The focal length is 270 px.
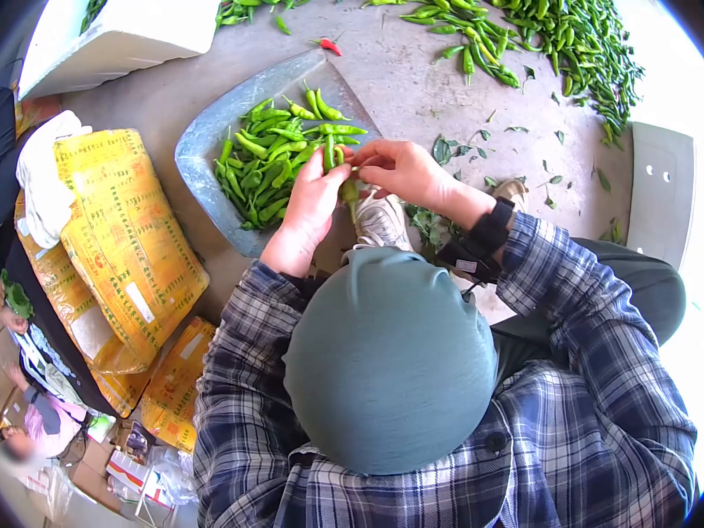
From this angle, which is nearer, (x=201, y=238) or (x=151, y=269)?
(x=151, y=269)

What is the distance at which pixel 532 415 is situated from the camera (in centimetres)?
13.1

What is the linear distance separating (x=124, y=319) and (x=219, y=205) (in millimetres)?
269

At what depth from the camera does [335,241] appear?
1.709ft

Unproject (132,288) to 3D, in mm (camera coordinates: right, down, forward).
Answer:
(-402, 39, 371)

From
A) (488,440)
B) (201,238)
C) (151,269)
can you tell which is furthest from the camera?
(201,238)

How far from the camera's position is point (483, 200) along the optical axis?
0.822 ft

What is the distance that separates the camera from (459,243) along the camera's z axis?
0.942ft

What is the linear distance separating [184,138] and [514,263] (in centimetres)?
51.4

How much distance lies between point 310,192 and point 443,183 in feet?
0.472

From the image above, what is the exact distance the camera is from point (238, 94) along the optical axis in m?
0.362

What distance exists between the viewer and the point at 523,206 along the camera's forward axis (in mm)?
469

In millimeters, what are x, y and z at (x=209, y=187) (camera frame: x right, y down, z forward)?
(-261, -144, 435)

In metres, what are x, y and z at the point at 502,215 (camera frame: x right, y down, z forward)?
(0.153, -0.051, 0.242)

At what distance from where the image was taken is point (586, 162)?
45.1 cm

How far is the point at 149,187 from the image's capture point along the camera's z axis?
449 mm

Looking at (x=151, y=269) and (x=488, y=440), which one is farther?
(x=151, y=269)

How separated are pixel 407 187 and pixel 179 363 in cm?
59.8

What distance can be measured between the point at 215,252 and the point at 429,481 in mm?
627

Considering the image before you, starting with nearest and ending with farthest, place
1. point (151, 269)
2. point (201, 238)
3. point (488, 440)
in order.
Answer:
point (488, 440)
point (151, 269)
point (201, 238)

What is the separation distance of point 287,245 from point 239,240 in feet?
0.673

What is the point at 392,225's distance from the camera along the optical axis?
0.469 meters
